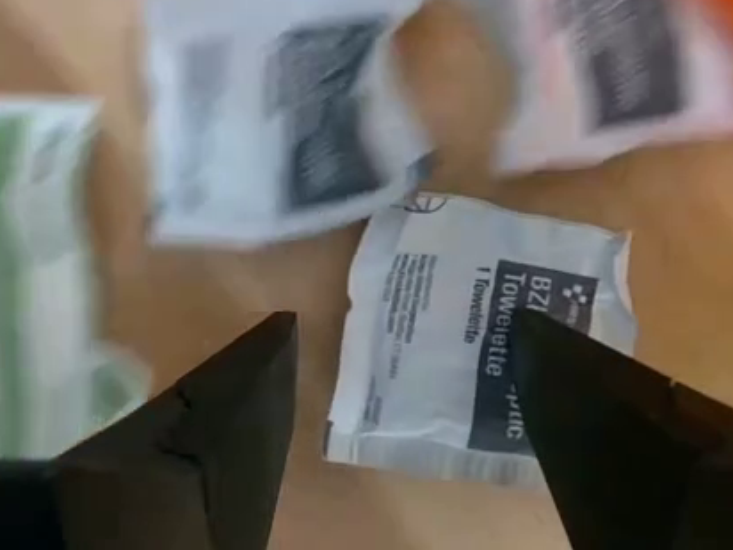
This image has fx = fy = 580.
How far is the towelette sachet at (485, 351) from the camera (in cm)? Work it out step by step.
Actual span ≈ 4.9 cm
Edge pixels: (466, 480), (508, 209)
Span in the image = √((508 − 466)² + (480 − 209)²) = 274 px
Distance from the camera = focal length × actual span / span in the image = 580 × 4.9 / 274 = 10.4 cm
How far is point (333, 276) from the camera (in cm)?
10.1
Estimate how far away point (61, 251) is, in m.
0.101
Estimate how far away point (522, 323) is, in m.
0.099
